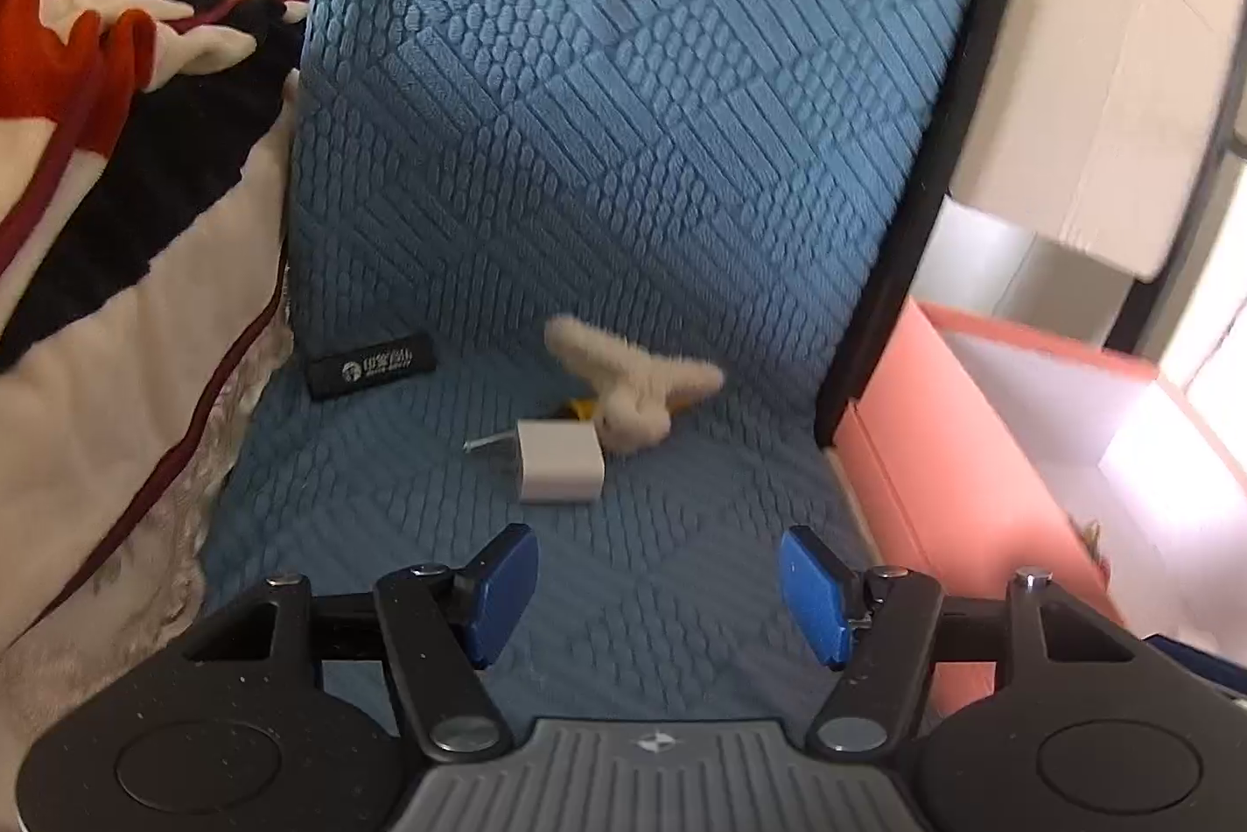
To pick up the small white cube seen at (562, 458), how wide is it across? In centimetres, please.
4.3 cm

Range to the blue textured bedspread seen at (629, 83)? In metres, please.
0.317 m

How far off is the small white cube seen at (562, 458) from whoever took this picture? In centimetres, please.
32.6 cm

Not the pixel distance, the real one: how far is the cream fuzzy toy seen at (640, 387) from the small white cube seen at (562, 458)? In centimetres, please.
6.2 cm

